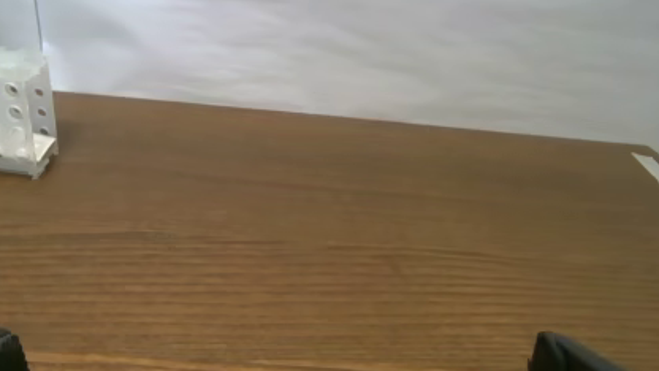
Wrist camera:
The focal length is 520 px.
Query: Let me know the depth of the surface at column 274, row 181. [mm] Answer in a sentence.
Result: In camera coordinates, the surface at column 274, row 181 has a depth of 482mm.
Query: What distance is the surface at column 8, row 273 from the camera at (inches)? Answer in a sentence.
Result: Seen from the camera, the surface at column 8, row 273 lies at a depth of 12.6in.
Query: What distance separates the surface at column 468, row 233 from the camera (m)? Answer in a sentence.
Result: The surface at column 468, row 233 lies at roughly 0.465m from the camera.
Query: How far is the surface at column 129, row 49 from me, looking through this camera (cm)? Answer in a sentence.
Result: The surface at column 129, row 49 sits 56.9cm from the camera.
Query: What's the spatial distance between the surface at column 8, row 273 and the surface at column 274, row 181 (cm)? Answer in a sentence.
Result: A straight line from the surface at column 8, row 273 to the surface at column 274, row 181 would be 23.6cm long.
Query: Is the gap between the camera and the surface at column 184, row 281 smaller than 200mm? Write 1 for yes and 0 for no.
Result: 0
